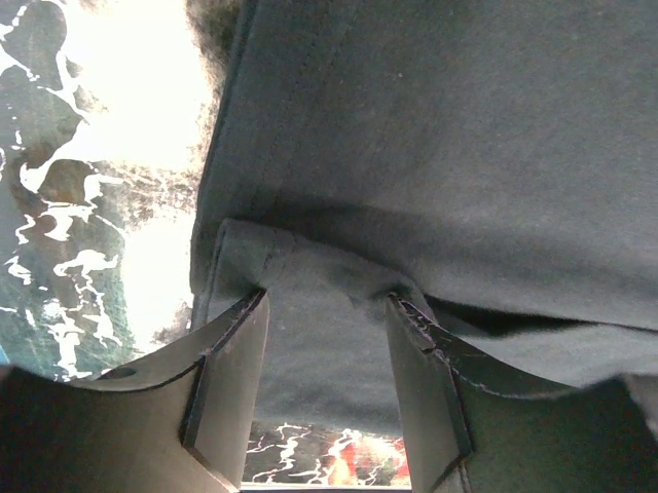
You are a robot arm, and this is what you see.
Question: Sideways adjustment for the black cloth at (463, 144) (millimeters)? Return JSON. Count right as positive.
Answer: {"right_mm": 40}

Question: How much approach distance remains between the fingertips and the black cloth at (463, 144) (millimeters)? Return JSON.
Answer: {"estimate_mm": 15}

